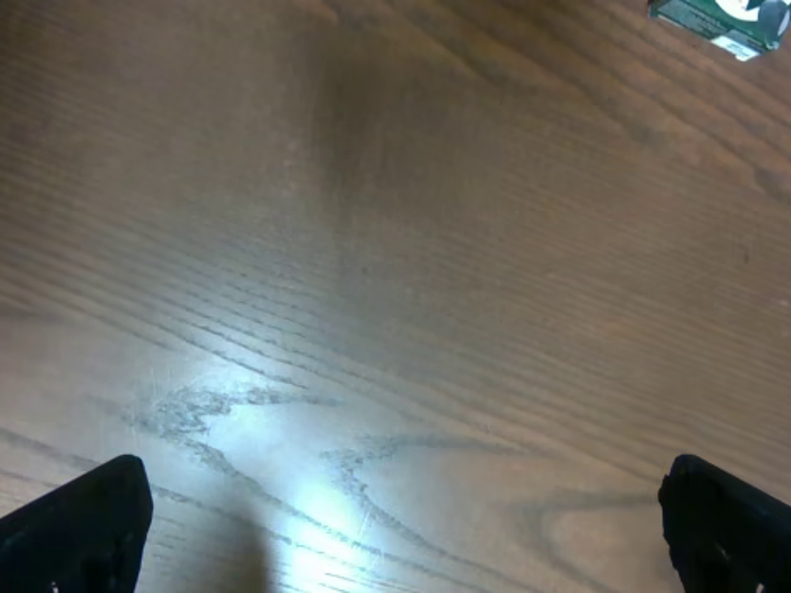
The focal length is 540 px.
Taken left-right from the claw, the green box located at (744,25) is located 7 inches to the right.
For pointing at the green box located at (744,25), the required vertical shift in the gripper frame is up.
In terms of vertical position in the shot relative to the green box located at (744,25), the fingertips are further down.
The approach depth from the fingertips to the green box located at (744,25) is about 9 inches.
